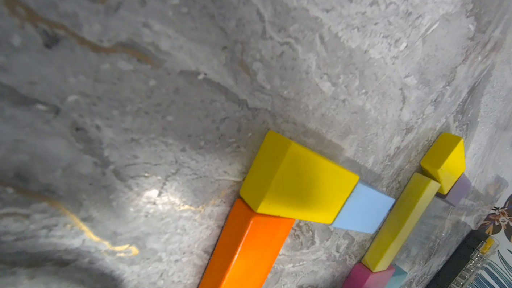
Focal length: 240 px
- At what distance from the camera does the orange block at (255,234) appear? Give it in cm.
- 10.5 centimeters
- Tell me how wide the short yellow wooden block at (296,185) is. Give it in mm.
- 29 millimeters
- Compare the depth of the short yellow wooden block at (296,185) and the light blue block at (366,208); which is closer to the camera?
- The short yellow wooden block
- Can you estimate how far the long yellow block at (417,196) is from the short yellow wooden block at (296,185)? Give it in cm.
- 15.4 centimeters
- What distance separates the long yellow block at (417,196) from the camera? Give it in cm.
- 20.0 centimeters
